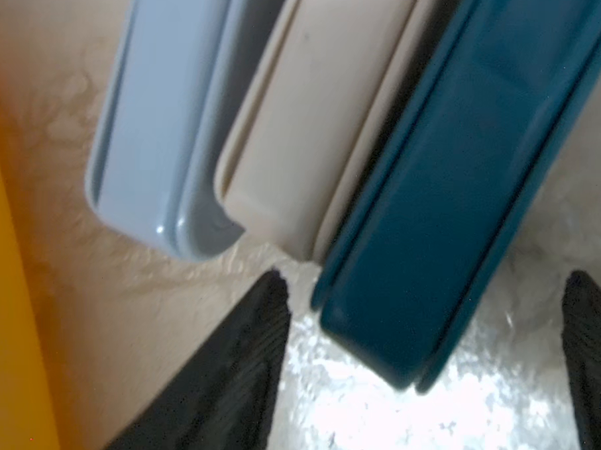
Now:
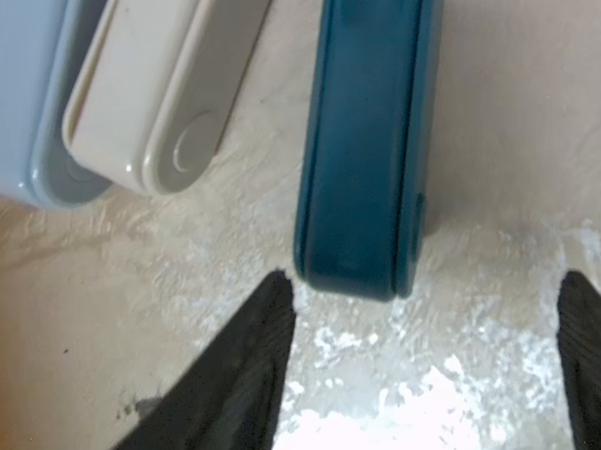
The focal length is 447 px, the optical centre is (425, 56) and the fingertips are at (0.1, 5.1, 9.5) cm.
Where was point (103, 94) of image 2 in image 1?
[266, 144]
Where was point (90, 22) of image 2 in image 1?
[254, 41]
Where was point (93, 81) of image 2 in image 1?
[254, 125]
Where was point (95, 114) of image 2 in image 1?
[258, 165]
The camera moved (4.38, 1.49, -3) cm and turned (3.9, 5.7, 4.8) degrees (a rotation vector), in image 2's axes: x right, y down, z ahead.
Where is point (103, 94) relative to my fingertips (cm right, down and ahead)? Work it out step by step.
Same point in image 1: (266, 144)
Lens distortion: small
Corrected for the turn = (266, 144) rotated by (-3.9, -5.7, -4.8) degrees = (220, 196)
Parallax in x = 220 - 103 = 117 px
Pixels from centre = 220 - 425 = -205 px
Depth = (focal length * move right - pixels from centre * move ahead) / parallax = (447 * 4.38 - (-205) * (-3)) / 117 = (1957.86 - 615) / 117 = 1342.86 / 117 = 11.5 cm
Right of the camera = (x - centre x) * depth / focal length = (103 - 425) * 11.5 / 447 = -8.3 cm
Down from the camera = (y - centre y) * depth / focal length = (94 - 56) * 11.5 / 447 = 1.0 cm
Offset = (right, down, depth) - fingertips = (-8.3, 1.0, 11.5) - (0.1, 5.1, 9.5) = (-8.4, -4.1, 2.0) cm
Would closing now pinch that exact spot? no
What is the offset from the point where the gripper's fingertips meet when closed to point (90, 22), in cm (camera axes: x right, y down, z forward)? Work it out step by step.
Same point in image 1: (254, 41)
Lens distortion: small
Corrected for the turn = (254, 41) rotated by (-3.9, -5.7, -4.8) degrees = (201, 88)
Parallax in x = 201 - 90 = 111 px
Pixels from centre = 201 - 425 = -224 px
Depth = (focal length * move right - pixels from centre * move ahead) / parallax = (447 * 4.38 - (-224) * (-3)) / 111 = (1957.86 - 672) / 111 = 1285.86 / 111 = 11.6 cm
Right of the camera = (x - centre x) * depth / focal length = (90 - 425) * 11.6 / 447 = -8.7 cm
Down from the camera = (y - centre y) * depth / focal length = (22 - 56) * 11.6 / 447 = -0.9 cm
Offset = (right, down, depth) - fingertips = (-8.7, -0.9, 11.6) - (0.1, 5.1, 9.5) = (-8.8, -6.0, 2.1) cm
Would closing now pinch that exact spot? no
